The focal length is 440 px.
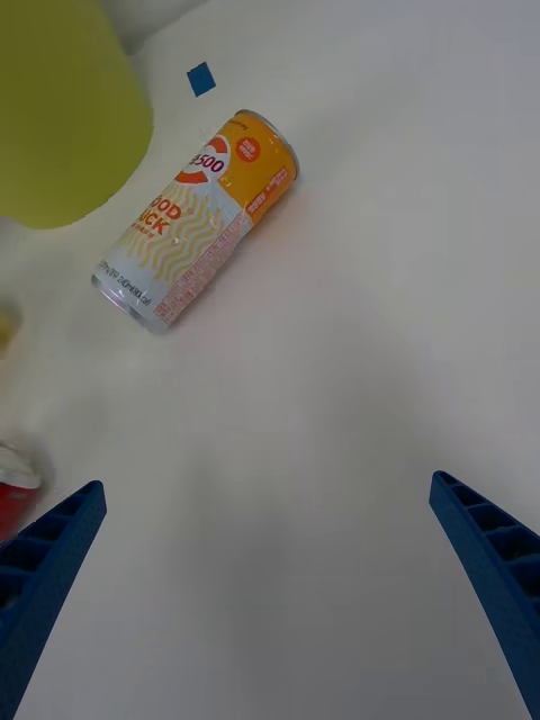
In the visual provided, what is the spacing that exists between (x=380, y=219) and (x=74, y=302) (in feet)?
0.70

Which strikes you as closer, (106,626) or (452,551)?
(452,551)

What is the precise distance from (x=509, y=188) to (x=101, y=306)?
0.26 meters

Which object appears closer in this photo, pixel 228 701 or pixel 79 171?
pixel 228 701

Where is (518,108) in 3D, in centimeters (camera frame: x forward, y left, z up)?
(25.1, -14.3, 14.5)

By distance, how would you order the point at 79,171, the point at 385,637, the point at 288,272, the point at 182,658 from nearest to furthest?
the point at 385,637 < the point at 182,658 < the point at 288,272 < the point at 79,171

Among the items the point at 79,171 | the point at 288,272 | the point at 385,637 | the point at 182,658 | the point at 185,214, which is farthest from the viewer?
the point at 79,171

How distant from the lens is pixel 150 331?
0.28 metres

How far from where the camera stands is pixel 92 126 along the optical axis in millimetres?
299

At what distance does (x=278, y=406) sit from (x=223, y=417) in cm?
3.2

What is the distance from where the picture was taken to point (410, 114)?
275mm

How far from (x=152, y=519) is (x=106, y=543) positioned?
30 mm

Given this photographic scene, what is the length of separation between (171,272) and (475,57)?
0.23 meters

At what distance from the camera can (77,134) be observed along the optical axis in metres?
0.29

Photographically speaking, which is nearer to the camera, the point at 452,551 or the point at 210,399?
the point at 452,551

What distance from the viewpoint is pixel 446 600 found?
0.18 m

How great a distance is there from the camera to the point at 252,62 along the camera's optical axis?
13.60 inches

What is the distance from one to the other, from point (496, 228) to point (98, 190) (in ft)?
0.90

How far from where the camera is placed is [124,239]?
242 mm

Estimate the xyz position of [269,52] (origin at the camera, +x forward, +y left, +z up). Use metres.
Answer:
(0.343, -0.001, 0.243)

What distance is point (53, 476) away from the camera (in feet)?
0.86

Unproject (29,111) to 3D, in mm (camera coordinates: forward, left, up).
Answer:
(266, 145, 152)

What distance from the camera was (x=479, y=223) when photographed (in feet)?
0.76
